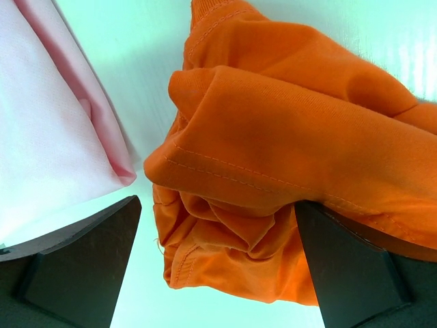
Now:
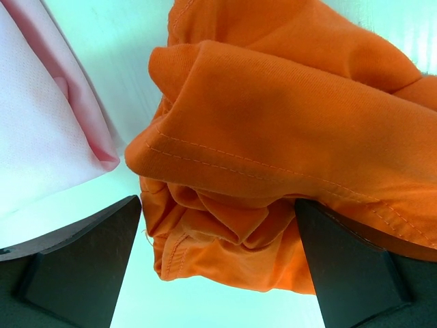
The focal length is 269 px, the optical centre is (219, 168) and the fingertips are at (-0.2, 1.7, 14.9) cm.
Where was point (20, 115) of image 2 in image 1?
[49, 135]
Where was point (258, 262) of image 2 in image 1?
[261, 273]
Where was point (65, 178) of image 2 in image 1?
[85, 191]
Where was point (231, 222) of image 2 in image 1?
[240, 231]
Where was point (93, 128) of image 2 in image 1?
[112, 146]
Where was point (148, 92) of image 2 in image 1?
[164, 113]
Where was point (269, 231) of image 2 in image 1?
[272, 242]
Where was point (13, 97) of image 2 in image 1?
[44, 118]
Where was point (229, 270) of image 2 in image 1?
[236, 280]
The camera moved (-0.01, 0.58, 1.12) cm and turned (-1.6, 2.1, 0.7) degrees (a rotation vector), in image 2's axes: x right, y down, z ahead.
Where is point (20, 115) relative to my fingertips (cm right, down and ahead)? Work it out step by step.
Match in image 1: (49, 135)
Lens distortion: small
With the camera's turn undone = (49, 135) rotated by (1.6, -2.1, -0.7) degrees = (34, 129)
Parallax in x = 34 - 20 = 14 px
Pixels from centre = 34 - 219 = -185 px
Depth = (focal length × move right - pixels from centre × move ahead) / parallax = (269 × (-0.01) - (-185) × 1.12) / 14 = (-2.69 - (-207.2)) / 14 = 204.51 / 14 = 14.6 cm
Right of the camera ≈ -11.0 cm
Down from the camera ≈ -2.9 cm
From the fingertips = (right, down, depth) - fingertips = (-11.0, -2.9, 14.6) - (-0.2, 1.7, 14.9) = (-10.8, -4.6, -0.3) cm
Would closing now pinch that exact spot? no
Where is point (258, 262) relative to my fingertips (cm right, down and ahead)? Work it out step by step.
Match in image 1: (261, 273)
Lens distortion: small
With the camera's turn undone = (261, 273) rotated by (1.6, -2.1, -0.7) degrees = (252, 263)
Parallax in x = 252 - 258 = -6 px, too small to triangulate
Depth ≈ 13.9 cm
Right of the camera = (x - centre x) × depth / focal length = (258 - 219) × 13.9 / 269 = 2.0 cm
Down from the camera = (y - centre y) × depth / focal length = (262 - 168) × 13.9 / 269 = 4.9 cm
From the fingertips = (right, down, depth) - fingertips = (2.0, 4.9, 13.9) - (-0.2, 1.7, 14.9) = (2.2, 3.2, -1.0) cm
Would closing now pinch that exact spot? maybe
